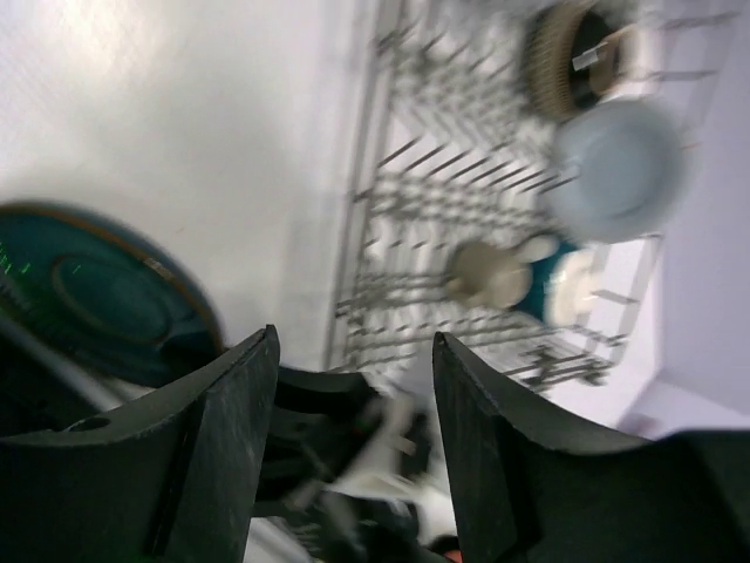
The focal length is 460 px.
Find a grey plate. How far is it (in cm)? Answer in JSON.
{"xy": [624, 151], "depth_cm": 47.0}
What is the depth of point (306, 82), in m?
0.330
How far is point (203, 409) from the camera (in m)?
0.085
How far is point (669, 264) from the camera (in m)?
0.785
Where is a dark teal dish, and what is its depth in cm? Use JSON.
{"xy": [84, 284], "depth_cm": 26.7}
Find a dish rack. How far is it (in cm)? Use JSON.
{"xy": [451, 170], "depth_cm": 43.8}
